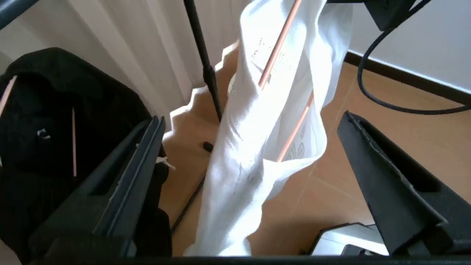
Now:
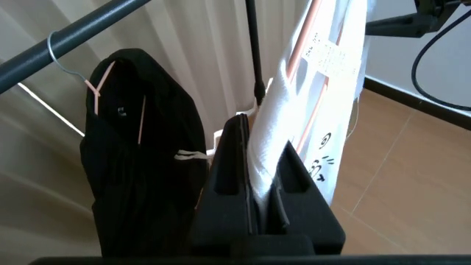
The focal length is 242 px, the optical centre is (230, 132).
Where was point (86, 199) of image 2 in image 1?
hidden
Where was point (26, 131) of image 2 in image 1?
out of view
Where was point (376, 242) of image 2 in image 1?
[333, 197]
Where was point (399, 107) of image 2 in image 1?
[348, 66]
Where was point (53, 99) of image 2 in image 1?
out of view
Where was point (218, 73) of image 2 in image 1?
[163, 51]
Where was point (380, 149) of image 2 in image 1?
[333, 109]
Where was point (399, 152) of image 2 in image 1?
[349, 110]
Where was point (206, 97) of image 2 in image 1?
[153, 79]
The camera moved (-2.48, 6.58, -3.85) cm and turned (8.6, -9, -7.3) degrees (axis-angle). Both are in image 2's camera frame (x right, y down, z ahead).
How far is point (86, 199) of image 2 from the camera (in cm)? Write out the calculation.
Match in image 1: hidden, so can't triangulate
Estimated depth: about 90.4 cm
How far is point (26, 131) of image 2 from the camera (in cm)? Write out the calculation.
Match in image 1: out of view, so can't triangulate
Estimated depth: about 63.5 cm
